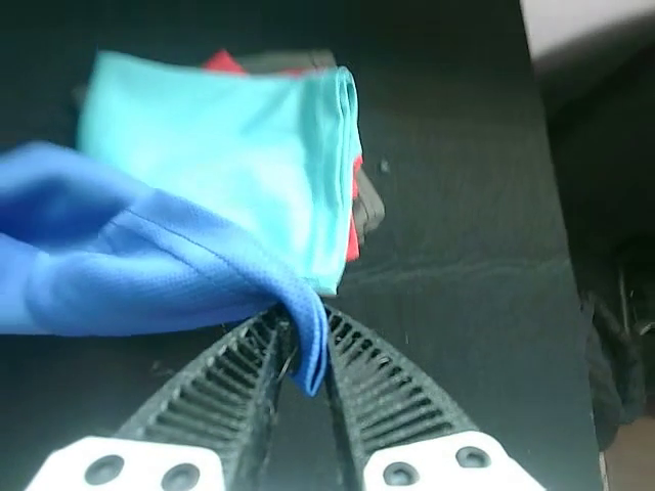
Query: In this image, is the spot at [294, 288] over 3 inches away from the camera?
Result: Yep.
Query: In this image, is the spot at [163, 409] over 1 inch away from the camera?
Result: Yep.
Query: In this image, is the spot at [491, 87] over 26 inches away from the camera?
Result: Nope.
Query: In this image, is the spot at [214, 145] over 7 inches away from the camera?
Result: Yep.
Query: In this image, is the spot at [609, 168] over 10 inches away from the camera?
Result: Yep.
